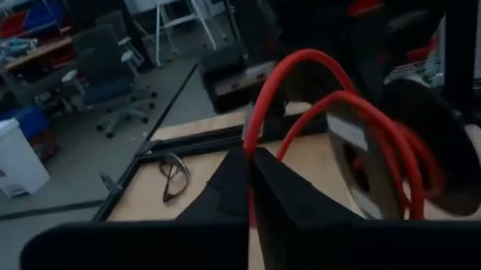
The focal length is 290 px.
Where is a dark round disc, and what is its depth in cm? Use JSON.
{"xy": [412, 103], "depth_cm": 14.0}
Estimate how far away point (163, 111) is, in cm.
314.9
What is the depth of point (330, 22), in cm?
19.0
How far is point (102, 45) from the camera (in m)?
3.053
